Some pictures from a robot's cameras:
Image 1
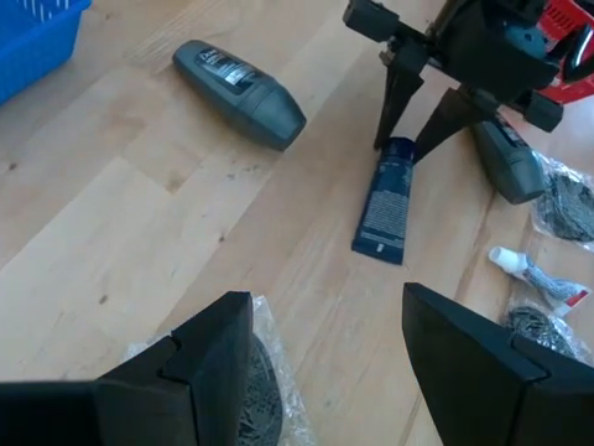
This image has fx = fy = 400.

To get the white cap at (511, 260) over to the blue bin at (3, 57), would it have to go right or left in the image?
left
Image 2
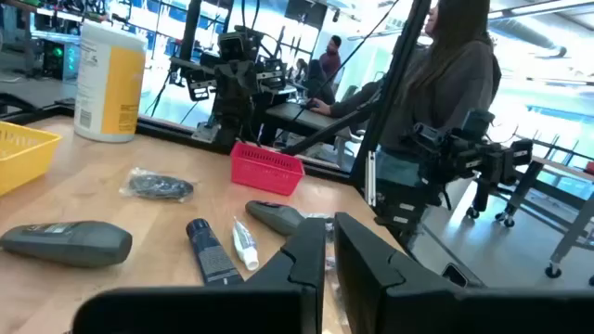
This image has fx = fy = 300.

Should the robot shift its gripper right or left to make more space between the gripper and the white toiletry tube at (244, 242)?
right
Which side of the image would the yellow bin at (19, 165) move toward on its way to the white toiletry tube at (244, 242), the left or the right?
right
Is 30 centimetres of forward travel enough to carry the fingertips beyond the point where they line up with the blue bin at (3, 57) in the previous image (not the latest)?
Yes
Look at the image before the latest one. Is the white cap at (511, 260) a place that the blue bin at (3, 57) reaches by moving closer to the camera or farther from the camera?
farther
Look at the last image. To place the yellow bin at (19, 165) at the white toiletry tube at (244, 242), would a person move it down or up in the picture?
down
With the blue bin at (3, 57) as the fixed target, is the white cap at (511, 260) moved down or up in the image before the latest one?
up
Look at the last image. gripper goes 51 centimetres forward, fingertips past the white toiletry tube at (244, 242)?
Yes
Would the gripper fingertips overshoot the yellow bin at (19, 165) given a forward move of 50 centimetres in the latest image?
Yes
